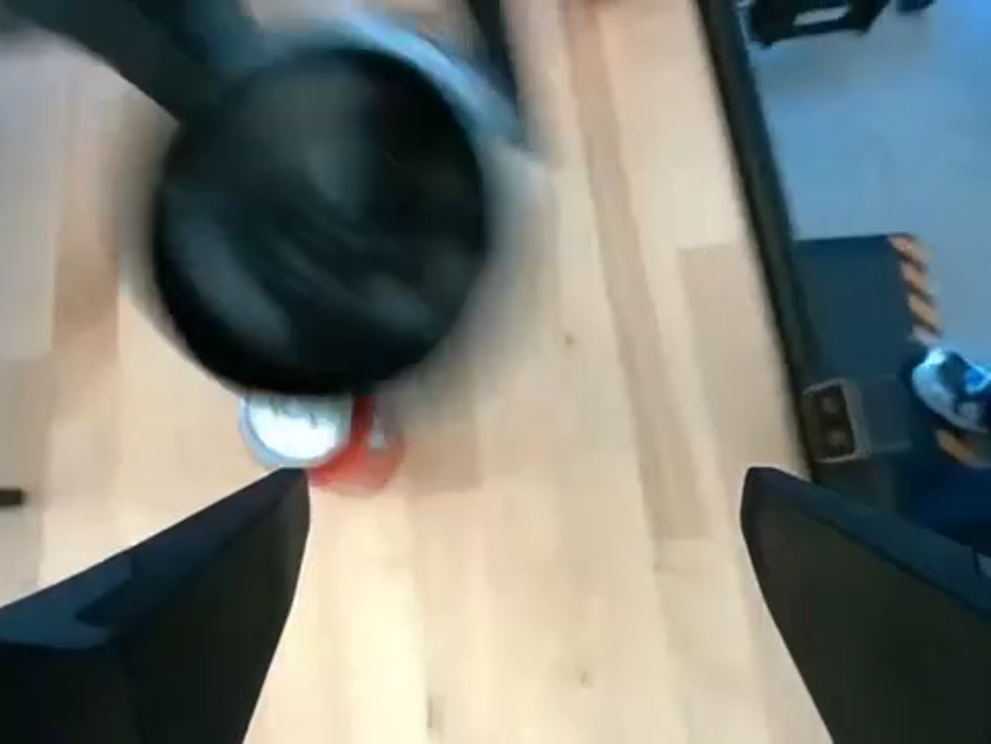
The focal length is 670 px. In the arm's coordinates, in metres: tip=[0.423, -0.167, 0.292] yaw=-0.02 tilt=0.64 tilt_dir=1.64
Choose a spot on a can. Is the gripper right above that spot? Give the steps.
Can: at (323, 435)
Spot straight below the gripper: (508, 555)
Gap right in the image ~ -0.081 m
Gap up in the image ~ 0.048 m
Image right, in the arm's axes = (cos(yaw), sin(yaw)) = (cos(-0.02), sin(-0.02)) = (1.000, -0.020)
Image up, in the arm's axes = (-sin(yaw), cos(yaw)) = (0.020, 1.000)
Move = gap right * image right + gap up * image up = -0.081 * (1.000, -0.020) + 0.048 * (0.020, 1.000) = (-0.080, 0.050) m
Goal = tip + move = (0.423, -0.167) + (-0.080, 0.050) = (0.343, -0.117) m
Distance to move = sqrt((-0.080)**2 + 0.050**2) = 0.094 m
Lined up (within 0.02 m)? 0.094 >= 0.02, so no
